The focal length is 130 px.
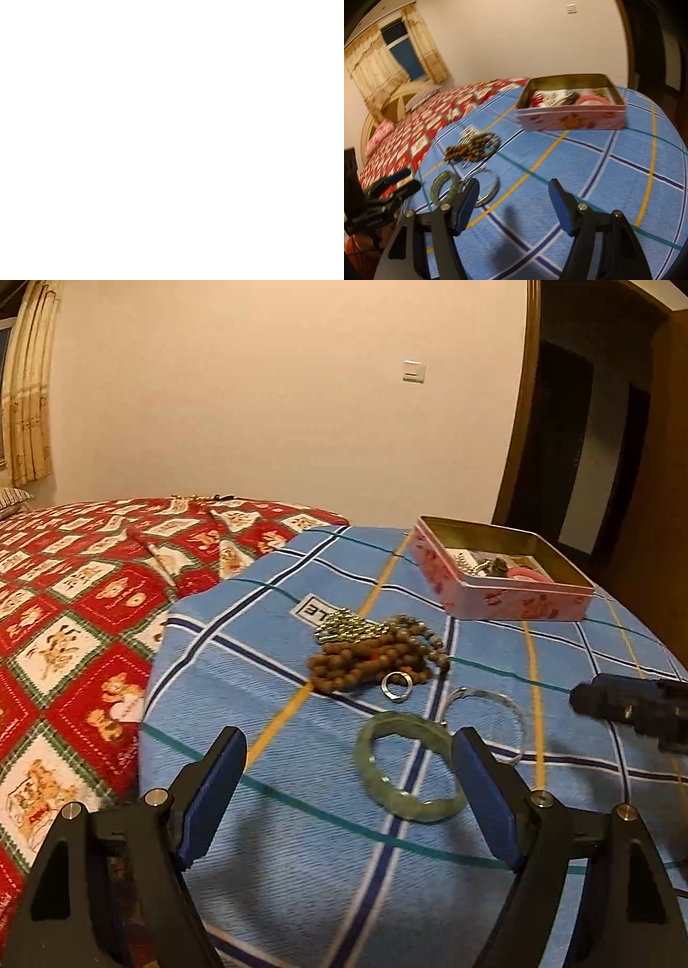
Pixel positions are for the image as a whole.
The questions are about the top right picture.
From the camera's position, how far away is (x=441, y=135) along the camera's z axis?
0.311 metres

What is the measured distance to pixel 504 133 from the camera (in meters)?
0.261

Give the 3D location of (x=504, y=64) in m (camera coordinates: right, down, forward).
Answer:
(-0.096, -1.069, 1.470)

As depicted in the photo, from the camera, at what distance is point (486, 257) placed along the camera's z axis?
103 mm

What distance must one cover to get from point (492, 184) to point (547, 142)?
0.353ft

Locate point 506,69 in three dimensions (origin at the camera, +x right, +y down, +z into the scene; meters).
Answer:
(-0.081, -1.023, 1.516)

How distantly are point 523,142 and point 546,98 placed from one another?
5.35 inches

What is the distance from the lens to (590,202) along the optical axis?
0.117 metres

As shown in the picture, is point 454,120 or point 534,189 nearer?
point 534,189

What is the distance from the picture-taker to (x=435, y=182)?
20.8cm

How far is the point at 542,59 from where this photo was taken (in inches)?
45.13

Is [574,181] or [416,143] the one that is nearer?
[574,181]

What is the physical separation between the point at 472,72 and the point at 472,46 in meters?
0.494

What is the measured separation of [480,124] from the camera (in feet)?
1.016

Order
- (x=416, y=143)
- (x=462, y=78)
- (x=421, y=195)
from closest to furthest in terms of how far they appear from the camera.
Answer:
1. (x=421, y=195)
2. (x=416, y=143)
3. (x=462, y=78)

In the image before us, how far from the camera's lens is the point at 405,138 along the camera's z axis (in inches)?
22.34

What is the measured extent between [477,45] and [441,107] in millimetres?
1403
